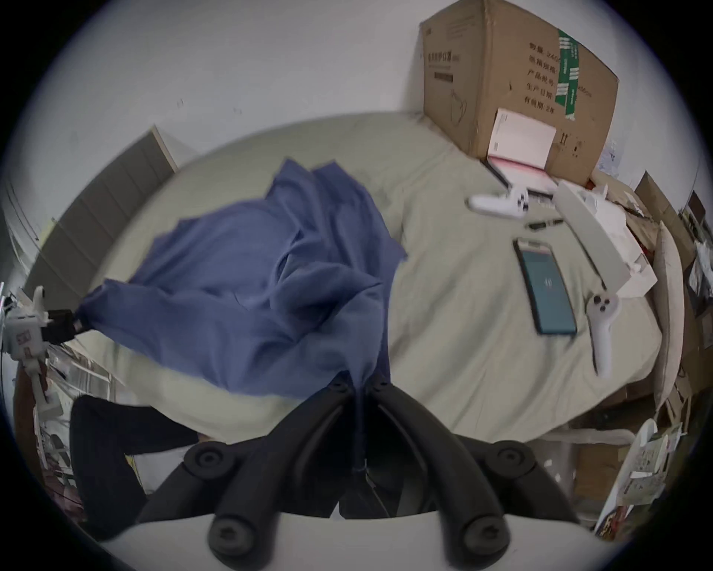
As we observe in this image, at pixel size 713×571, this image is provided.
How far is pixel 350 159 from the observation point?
456 millimetres

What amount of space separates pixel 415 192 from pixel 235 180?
0.49 metres

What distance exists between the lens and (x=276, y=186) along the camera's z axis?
32.1cm

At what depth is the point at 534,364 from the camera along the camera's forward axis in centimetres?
17.5

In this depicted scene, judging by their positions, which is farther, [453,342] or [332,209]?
[332,209]

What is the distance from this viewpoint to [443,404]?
6.78 inches

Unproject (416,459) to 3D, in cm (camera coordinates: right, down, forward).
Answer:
(1.8, 5.3, 4.8)

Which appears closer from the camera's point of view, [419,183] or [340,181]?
[340,181]

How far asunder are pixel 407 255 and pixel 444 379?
0.16 meters

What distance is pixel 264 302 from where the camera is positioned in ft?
0.76

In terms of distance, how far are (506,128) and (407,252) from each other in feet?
1.58

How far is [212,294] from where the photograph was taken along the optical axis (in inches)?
9.72

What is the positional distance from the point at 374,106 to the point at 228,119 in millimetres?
761

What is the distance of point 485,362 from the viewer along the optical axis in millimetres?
188

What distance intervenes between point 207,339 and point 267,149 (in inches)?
26.94

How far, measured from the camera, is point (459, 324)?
8.48 inches

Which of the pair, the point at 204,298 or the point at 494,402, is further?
the point at 204,298

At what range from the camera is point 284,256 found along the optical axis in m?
0.26

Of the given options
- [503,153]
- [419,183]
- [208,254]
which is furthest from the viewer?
[503,153]

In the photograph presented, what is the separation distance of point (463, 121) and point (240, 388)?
75.5 cm

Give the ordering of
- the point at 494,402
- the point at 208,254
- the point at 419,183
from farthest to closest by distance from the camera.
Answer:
the point at 419,183 > the point at 208,254 > the point at 494,402

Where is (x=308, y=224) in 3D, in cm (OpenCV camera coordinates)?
(-6.5, -8.3, 27.5)

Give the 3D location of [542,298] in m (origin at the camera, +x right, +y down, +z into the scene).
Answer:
(0.250, 0.017, 0.210)
